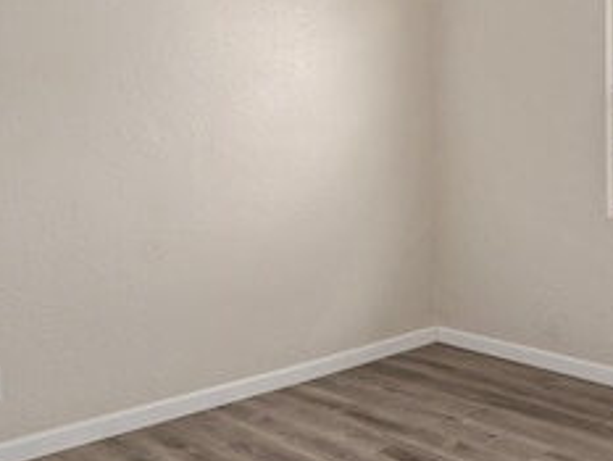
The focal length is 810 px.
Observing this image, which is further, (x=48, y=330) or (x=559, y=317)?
(x=559, y=317)

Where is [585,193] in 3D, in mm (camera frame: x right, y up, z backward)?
(1336, 194, -3970)

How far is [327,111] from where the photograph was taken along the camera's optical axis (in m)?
4.07

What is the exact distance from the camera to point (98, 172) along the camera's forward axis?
322 cm

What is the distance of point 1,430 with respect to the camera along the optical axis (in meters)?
3.08

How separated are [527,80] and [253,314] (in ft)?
5.92

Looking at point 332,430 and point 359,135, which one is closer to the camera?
point 332,430

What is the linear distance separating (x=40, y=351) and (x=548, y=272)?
2458mm

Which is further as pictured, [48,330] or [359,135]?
[359,135]

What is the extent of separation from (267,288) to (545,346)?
1456 mm

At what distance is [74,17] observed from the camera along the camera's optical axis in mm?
3070

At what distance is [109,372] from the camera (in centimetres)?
336

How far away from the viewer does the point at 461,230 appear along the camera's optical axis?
4.54 m

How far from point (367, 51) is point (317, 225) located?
3.18 ft

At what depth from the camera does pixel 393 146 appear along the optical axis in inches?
174

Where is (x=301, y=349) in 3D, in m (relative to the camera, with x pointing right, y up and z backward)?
(-0.03, -0.56, -4.08)

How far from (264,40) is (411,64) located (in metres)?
1.09

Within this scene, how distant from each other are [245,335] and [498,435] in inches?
46.1

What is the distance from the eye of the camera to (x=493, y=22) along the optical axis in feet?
13.8

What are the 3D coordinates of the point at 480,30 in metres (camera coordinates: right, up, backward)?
(0.93, 1.08, -4.27)

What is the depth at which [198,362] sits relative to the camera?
3.67m
